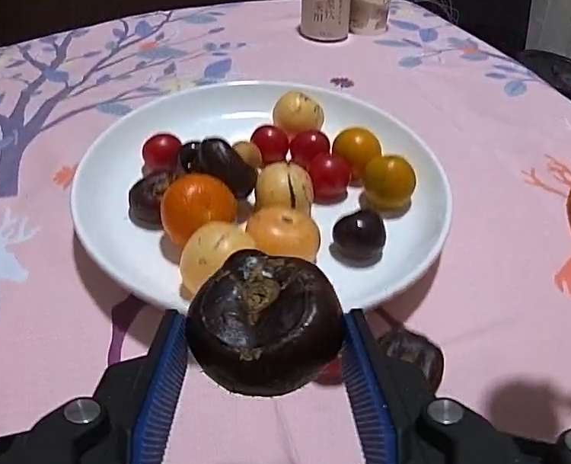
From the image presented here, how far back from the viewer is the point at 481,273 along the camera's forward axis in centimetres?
29.6

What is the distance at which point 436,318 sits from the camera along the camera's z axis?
27.1 cm

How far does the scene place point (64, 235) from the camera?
307 millimetres

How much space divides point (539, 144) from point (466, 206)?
148 millimetres

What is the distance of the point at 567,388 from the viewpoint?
9.07 inches

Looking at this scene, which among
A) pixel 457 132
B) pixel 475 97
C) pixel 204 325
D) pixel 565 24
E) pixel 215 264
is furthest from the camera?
pixel 565 24

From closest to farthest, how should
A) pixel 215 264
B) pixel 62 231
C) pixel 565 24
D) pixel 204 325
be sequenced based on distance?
pixel 204 325
pixel 215 264
pixel 62 231
pixel 565 24

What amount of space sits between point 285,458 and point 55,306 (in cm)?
16.4

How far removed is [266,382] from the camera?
0.107m

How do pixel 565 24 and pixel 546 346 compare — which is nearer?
pixel 546 346

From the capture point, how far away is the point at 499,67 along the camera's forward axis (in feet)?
1.762

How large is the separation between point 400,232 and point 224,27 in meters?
0.444

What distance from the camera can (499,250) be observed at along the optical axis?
31.3cm

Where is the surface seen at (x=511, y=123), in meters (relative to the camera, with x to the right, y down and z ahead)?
(0.238, -0.111, 0.440)

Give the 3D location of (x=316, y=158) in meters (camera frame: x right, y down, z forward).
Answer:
(0.022, -0.051, 0.325)

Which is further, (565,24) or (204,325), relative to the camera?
(565,24)

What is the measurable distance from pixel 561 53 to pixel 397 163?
1685 mm

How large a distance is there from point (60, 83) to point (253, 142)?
297 millimetres

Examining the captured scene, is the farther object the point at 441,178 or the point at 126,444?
the point at 441,178

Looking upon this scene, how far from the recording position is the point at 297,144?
0.345m

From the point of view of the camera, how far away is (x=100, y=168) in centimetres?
31.7

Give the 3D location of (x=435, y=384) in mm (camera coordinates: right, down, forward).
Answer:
(76, 78, 221)

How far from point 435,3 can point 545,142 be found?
3.972 feet
